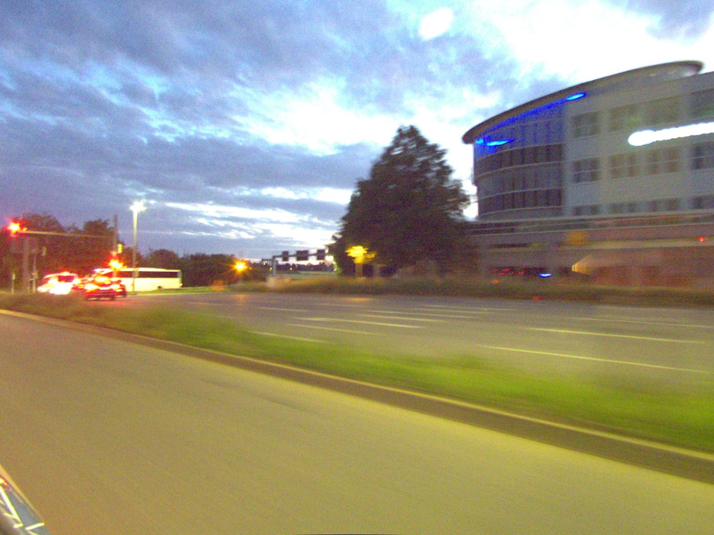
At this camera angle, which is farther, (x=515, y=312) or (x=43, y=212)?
(x=43, y=212)

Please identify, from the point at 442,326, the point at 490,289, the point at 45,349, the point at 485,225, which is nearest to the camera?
the point at 45,349

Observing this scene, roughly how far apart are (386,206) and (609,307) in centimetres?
1889

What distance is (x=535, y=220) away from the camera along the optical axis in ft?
113

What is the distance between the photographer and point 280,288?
34394 millimetres

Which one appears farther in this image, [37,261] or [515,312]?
[37,261]

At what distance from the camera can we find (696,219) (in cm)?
2798

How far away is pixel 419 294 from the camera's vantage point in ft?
83.0

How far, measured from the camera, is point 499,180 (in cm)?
4103

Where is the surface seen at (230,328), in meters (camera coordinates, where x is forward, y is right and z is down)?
(8.41, -2.39, 1.13)

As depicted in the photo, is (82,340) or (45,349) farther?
(82,340)

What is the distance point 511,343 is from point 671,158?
32422 mm

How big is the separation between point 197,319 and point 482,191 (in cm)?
3942

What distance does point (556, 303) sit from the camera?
62.4ft

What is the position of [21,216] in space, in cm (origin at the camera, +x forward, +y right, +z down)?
(7790, -5914, -888)

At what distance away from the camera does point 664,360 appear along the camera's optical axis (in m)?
7.22

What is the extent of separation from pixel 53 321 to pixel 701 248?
3392 centimetres

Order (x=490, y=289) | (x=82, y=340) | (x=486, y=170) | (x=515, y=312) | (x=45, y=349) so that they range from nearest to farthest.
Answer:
(x=45, y=349) < (x=82, y=340) < (x=515, y=312) < (x=490, y=289) < (x=486, y=170)

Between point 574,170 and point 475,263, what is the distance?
12793mm

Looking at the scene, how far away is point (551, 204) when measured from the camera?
38.4 metres

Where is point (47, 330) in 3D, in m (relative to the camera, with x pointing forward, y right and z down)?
(11.30, -7.92, 1.57)

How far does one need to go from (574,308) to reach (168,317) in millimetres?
14292

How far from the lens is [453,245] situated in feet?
102
